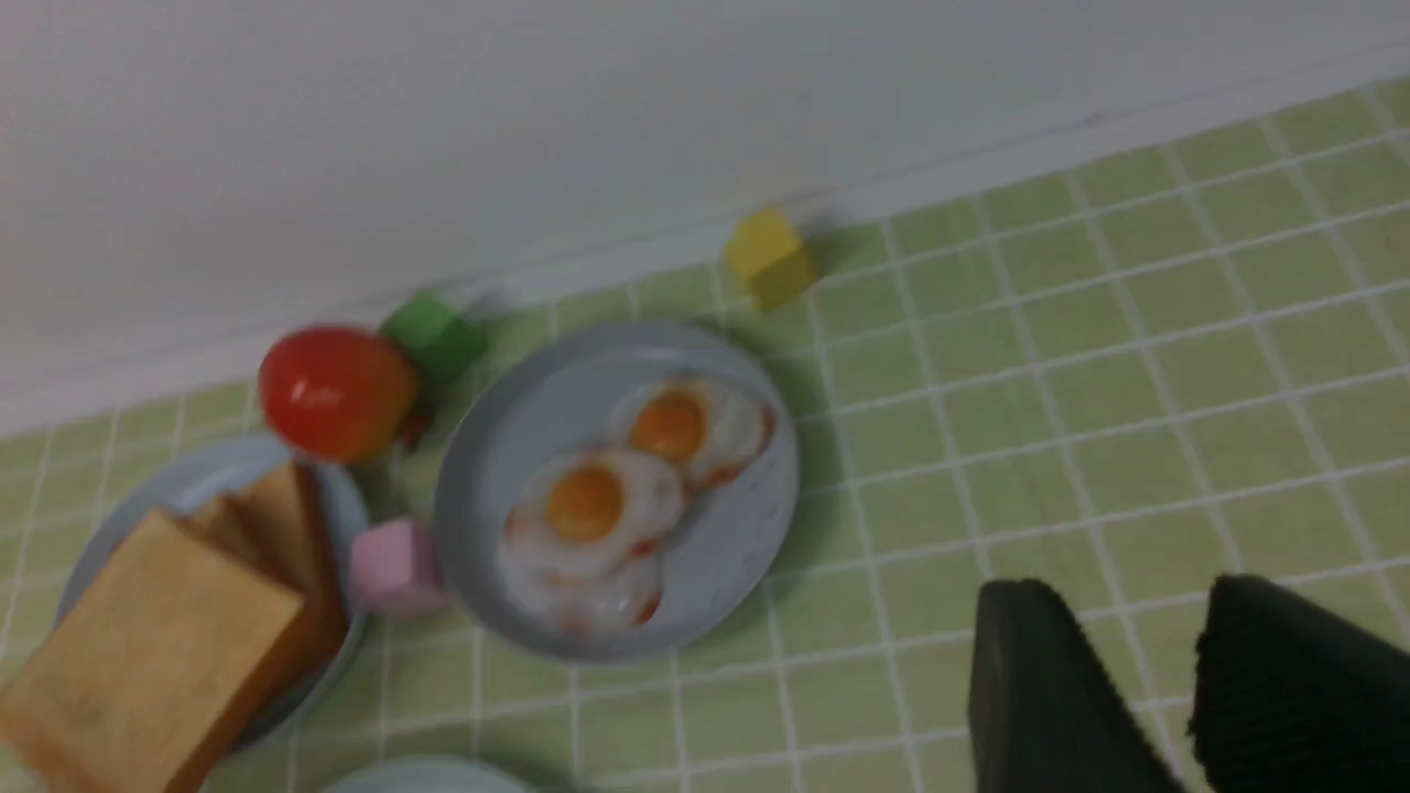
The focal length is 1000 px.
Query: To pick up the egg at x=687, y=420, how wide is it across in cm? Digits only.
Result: 4.8
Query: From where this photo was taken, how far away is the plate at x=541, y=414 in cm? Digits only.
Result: 53.1
